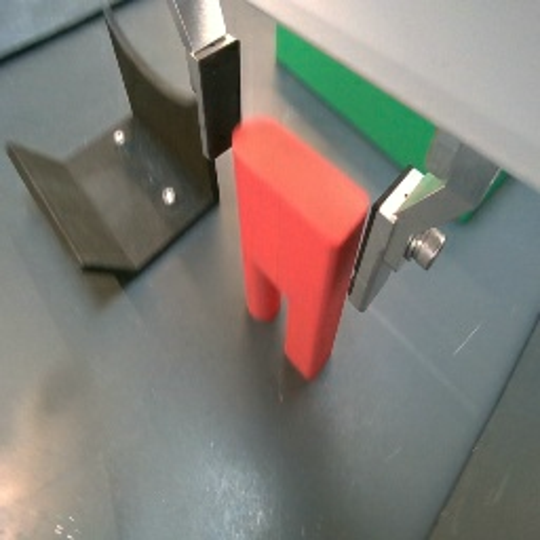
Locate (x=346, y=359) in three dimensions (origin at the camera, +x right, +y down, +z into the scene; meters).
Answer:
(0.052, 0.041, 0.207)

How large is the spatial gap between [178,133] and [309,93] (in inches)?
5.78

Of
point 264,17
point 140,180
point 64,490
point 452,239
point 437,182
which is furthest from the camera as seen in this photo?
point 264,17

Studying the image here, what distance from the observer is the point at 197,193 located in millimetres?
262

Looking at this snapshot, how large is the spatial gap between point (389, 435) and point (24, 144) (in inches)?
13.88

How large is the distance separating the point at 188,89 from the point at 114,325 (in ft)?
0.67

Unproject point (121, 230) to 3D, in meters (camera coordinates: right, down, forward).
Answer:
(-0.106, -0.023, 0.246)

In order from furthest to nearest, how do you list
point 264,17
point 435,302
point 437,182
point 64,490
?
1. point 264,17
2. point 435,302
3. point 64,490
4. point 437,182

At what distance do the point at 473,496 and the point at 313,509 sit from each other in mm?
78

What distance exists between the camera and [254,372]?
0.20 m

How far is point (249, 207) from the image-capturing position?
15.3 centimetres

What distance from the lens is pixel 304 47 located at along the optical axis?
31.4cm

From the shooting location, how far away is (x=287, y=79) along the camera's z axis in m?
0.34

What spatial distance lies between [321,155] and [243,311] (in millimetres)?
134

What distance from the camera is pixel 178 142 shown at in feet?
0.84

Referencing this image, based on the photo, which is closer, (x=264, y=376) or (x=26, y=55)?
(x=264, y=376)

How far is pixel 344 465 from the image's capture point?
7.11 inches

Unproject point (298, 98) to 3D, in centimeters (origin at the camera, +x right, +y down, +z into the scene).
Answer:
(3.4, -12.9, 32.6)

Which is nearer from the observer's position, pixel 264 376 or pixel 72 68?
pixel 264 376

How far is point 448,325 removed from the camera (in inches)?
8.52

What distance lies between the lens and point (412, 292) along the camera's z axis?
228 millimetres

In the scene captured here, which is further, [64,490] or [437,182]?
[64,490]

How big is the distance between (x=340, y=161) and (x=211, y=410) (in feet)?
0.62
